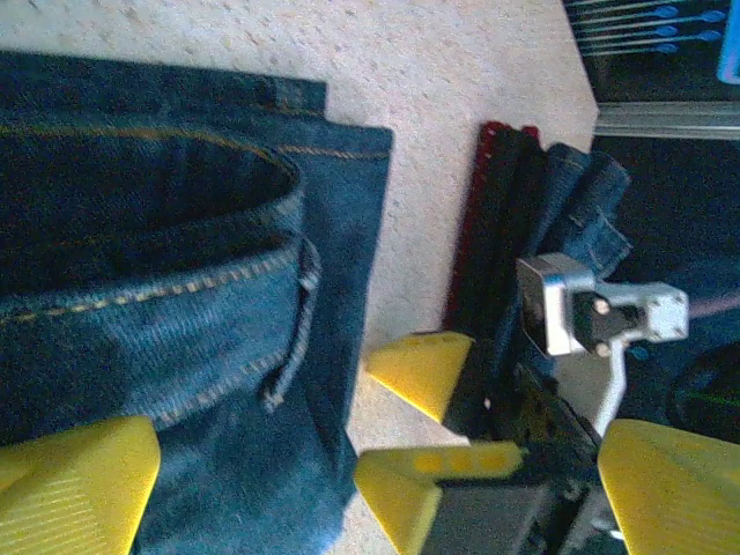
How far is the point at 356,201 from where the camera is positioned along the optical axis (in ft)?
0.777

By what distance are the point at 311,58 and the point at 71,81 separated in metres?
0.102

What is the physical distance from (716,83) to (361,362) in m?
0.598

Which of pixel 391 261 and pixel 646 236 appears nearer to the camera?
pixel 391 261

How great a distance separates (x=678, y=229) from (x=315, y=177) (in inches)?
25.66

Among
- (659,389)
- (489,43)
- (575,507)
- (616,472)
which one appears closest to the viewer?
(616,472)

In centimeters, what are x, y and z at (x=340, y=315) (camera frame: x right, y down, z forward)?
(-1.6, 2.1, 24.4)

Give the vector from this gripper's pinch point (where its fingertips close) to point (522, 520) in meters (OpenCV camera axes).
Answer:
(0.052, 0.050, 0.062)

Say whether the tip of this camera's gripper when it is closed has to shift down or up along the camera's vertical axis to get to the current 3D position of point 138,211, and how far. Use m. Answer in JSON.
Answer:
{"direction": "up", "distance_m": 0.055}

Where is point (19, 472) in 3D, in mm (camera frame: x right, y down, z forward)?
(-54, 30, 69)

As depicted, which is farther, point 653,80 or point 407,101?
point 653,80

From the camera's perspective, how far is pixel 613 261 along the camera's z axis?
0.463m

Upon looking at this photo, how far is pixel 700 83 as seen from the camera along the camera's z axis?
567mm

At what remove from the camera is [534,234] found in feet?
1.098

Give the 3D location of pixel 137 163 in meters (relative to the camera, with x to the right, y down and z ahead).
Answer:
(-0.071, -0.034, 0.135)

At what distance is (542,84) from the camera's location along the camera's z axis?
1.479 ft

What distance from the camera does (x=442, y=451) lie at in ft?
0.570

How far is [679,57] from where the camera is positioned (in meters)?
0.520

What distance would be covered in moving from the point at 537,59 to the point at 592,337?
0.334m

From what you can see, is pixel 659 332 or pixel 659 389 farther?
pixel 659 389

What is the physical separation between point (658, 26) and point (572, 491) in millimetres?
520

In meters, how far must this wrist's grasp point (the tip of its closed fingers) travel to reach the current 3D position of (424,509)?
0.080

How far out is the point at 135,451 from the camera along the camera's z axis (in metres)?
0.086

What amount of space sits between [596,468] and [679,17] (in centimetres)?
50.0

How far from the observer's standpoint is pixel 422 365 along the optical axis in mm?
274

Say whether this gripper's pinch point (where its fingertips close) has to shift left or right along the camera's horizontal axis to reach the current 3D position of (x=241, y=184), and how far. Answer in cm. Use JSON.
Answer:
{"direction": "left", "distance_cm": 4.5}

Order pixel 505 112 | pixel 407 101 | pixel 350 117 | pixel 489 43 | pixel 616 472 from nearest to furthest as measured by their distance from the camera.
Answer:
1. pixel 616 472
2. pixel 350 117
3. pixel 407 101
4. pixel 489 43
5. pixel 505 112
